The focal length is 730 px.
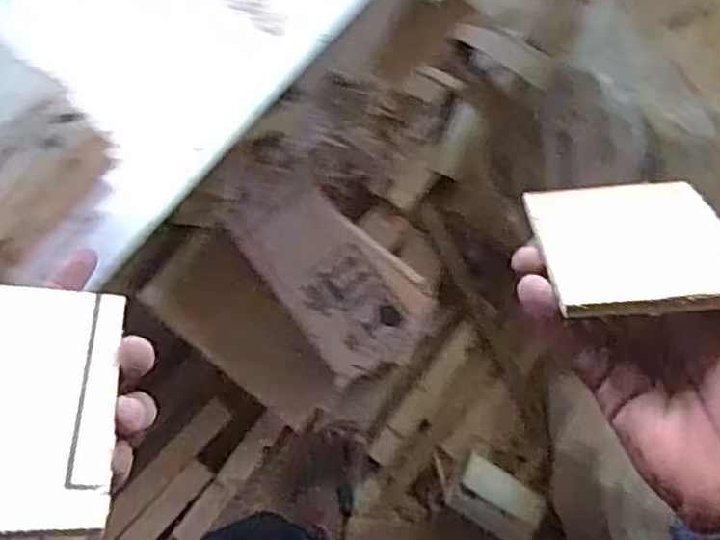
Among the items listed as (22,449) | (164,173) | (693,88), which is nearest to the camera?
(22,449)

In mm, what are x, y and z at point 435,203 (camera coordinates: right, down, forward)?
(133, -120, 1265)

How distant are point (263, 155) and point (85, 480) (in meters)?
0.61

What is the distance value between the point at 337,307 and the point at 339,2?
41.8 centimetres

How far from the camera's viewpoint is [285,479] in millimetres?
1287

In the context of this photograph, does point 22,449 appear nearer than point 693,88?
Yes

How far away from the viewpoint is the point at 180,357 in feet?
4.13

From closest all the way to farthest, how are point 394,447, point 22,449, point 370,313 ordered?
point 22,449
point 370,313
point 394,447

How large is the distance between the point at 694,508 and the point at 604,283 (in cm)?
9.6

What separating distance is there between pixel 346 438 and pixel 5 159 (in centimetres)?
93.8

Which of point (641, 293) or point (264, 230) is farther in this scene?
point (264, 230)

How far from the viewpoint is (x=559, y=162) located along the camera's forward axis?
113.6 cm

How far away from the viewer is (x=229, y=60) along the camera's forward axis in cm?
55.6

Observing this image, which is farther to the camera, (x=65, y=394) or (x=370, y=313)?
(x=370, y=313)

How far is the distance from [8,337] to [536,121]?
0.97m

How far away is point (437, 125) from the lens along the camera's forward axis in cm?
122.3

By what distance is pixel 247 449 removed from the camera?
4.269 feet

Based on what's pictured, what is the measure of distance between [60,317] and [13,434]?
2.50 inches

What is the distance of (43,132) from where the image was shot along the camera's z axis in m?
0.43

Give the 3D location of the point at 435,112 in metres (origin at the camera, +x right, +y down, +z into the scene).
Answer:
(0.129, -0.273, 1.214)

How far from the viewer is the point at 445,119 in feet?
3.99

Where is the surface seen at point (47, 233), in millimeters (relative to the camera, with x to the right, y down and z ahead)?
(-209, -27, 492)

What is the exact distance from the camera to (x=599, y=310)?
318 millimetres
